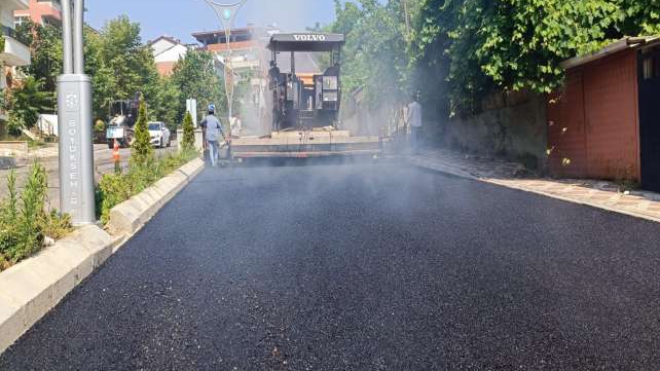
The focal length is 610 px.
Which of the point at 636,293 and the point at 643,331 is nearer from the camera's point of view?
the point at 643,331

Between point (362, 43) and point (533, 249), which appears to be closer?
point (533, 249)

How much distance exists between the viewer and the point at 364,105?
27.9 meters

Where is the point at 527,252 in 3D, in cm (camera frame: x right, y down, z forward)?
(172, 58, 529)

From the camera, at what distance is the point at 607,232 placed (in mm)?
6116

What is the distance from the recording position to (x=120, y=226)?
642 cm

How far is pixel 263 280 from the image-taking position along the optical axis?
4469mm

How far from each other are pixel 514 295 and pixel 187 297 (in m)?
2.18

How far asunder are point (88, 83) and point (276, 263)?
2.72m

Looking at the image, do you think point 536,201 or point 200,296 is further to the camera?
point 536,201

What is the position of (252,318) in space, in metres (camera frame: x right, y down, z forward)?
(-0.46, 0.79, 3.62)

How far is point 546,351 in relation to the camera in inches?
120

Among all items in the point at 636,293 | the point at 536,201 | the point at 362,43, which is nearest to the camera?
the point at 636,293

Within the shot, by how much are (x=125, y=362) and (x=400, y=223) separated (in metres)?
4.21

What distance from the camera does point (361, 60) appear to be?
28.2 m

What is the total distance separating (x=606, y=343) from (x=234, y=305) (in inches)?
85.3

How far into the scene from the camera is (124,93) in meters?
44.9

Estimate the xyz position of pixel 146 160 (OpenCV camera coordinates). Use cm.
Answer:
(-324, -44, 1069)

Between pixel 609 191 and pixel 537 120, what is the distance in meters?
4.01

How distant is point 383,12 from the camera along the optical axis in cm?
2760

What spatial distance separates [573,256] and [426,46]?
12868mm

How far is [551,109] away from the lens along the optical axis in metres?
12.4

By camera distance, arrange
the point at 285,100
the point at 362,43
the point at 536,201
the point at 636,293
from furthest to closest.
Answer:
the point at 362,43 → the point at 285,100 → the point at 536,201 → the point at 636,293
